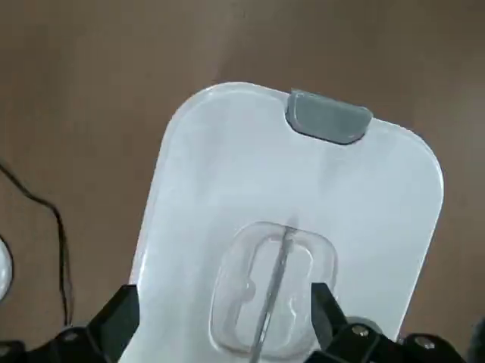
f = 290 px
the lid at 261,204 distance from fingertips (mm) = 92
